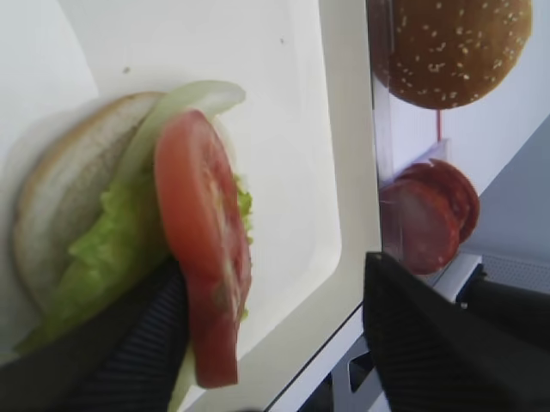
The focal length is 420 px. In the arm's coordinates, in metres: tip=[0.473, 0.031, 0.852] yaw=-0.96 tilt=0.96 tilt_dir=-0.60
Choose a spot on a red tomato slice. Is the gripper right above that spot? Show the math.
Red tomato slice: at (202, 248)
Going straight down, the gripper lands at: (140, 252)
Gap right in the image ≈ -0.023 m (measured parallel to the ground, though from here the point appears right of the landing spot)
Gap up in the image ≈ 0.014 m
Image right, in the arm's axes = (cos(yaw), sin(yaw)) = (cos(-0.96), sin(-0.96)) = (0.574, -0.819)
Image up, in the arm's axes = (-sin(yaw), cos(yaw)) = (0.819, 0.574)
Move = gap right × image right + gap up × image up = -0.023 × (0.574, -0.819) + 0.014 × (0.819, 0.574) = (-0.002, 0.027) m
Goal = tip + move = (0.473, 0.031) + (-0.002, 0.027) = (0.471, 0.058) m
Length of the move = √((-0.002)² + 0.027²) = 0.027 m
Lined up (within 0.02 m)? 0.027 ≥ 0.02, so no
